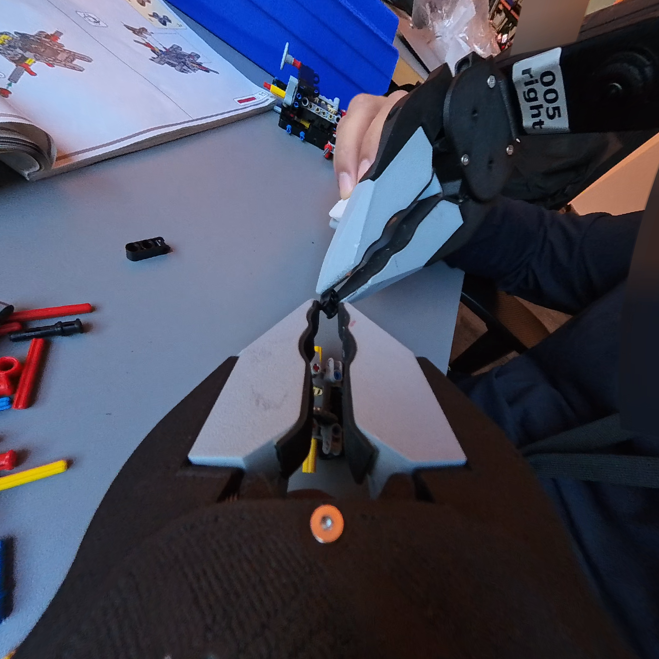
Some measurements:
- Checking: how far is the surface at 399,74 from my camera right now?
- 497 mm.
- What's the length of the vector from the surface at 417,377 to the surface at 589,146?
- That's roughly 1234 mm.
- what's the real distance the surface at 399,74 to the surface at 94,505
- They're about 689 mm apart.
